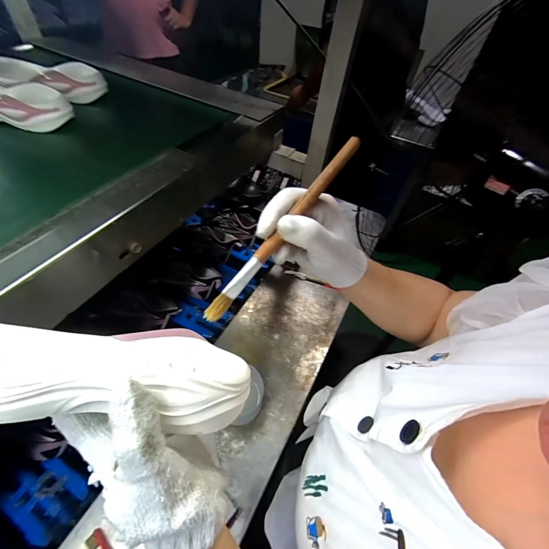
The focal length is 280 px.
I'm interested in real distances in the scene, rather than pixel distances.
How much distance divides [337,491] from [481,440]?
0.382ft

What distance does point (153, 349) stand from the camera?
0.768ft

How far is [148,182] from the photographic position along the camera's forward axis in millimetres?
374

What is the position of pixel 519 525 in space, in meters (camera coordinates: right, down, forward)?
(0.124, 0.128, 0.141)

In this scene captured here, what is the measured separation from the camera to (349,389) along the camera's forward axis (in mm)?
304

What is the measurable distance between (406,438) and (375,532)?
6.3cm

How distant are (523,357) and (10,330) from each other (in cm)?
38.2

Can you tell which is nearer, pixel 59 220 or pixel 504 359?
pixel 504 359

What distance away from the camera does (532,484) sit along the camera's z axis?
0.493ft

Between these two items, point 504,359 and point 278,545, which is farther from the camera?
point 278,545

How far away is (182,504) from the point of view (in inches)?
6.80

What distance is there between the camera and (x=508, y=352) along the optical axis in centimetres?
21.3

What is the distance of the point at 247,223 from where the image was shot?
88.8 centimetres

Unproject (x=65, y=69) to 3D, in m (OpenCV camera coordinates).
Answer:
(-0.401, -0.393, 0.532)

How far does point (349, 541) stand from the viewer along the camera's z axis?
19.5 centimetres

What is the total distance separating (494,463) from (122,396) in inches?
8.86

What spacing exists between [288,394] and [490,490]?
0.451 meters

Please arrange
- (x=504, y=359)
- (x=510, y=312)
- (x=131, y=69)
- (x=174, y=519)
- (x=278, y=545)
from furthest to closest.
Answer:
(x=131, y=69) > (x=278, y=545) > (x=510, y=312) > (x=504, y=359) > (x=174, y=519)

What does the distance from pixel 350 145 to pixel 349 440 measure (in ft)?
0.838

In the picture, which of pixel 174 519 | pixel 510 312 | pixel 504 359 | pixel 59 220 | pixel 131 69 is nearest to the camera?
pixel 174 519

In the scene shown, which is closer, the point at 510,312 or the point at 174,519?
the point at 174,519

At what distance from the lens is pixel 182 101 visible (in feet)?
1.883

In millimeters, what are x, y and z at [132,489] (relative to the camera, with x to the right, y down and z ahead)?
(-85, 128, 163)
